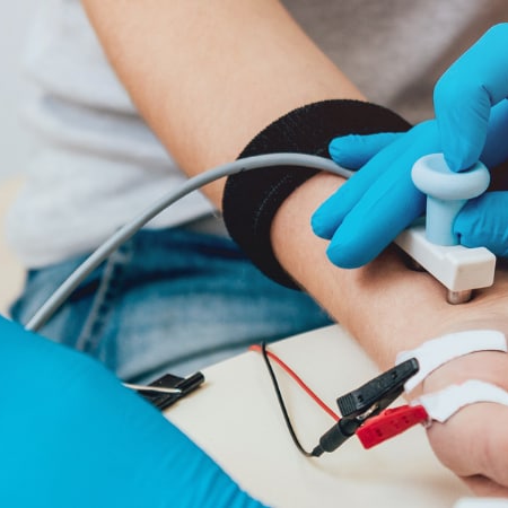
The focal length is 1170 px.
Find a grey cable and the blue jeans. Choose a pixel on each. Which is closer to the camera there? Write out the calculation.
Grey cable: pixel (133, 230), depth ≈ 41.2 cm
Blue jeans: pixel (168, 305), depth ≈ 55.9 cm
Depths: 41.2 < 55.9
Answer: grey cable
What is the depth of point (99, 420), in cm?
31.0
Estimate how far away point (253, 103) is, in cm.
49.6
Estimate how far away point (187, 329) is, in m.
0.551
